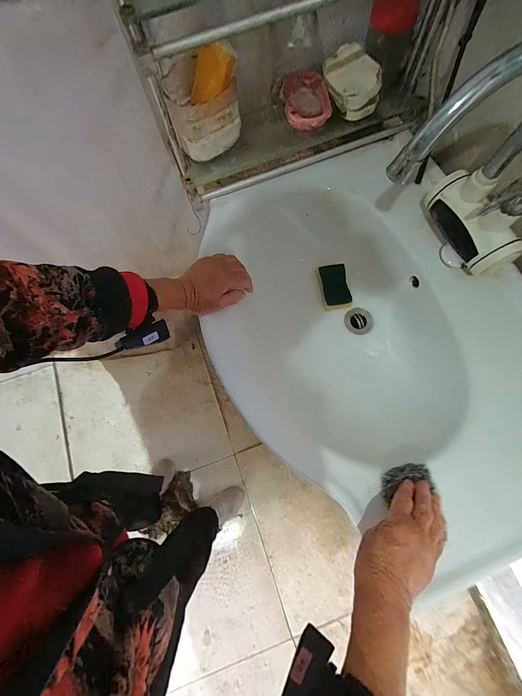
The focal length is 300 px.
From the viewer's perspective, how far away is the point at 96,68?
446mm

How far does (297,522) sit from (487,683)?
76.2cm

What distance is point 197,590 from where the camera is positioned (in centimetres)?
104.3

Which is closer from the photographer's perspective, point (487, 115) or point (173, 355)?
point (487, 115)

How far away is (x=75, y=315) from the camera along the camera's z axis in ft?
1.01

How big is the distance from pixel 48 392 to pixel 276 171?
125.1cm

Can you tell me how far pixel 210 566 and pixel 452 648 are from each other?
844mm

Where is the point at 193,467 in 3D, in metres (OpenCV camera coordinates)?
(-0.261, 0.462, 1.152)

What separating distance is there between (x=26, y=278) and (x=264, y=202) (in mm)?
424

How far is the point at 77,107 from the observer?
0.53 metres

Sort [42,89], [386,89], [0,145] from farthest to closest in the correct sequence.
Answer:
1. [386,89]
2. [42,89]
3. [0,145]

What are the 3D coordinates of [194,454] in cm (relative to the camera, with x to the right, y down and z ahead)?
(-26.2, 41.9, 116.9)

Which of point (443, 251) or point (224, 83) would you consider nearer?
point (224, 83)

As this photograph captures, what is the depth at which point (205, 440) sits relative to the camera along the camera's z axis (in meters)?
1.19

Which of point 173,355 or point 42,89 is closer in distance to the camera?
point 42,89

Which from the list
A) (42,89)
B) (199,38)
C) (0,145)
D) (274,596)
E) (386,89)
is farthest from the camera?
(274,596)

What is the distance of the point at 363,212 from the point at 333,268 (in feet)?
0.39

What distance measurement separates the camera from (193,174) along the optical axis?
518 millimetres

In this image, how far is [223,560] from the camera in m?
1.07

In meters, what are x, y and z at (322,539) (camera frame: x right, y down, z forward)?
(0.222, 0.693, 1.074)

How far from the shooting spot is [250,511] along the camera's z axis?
1112 millimetres

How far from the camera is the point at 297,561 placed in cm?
106.1

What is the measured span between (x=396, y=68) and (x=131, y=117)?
19.53 inches
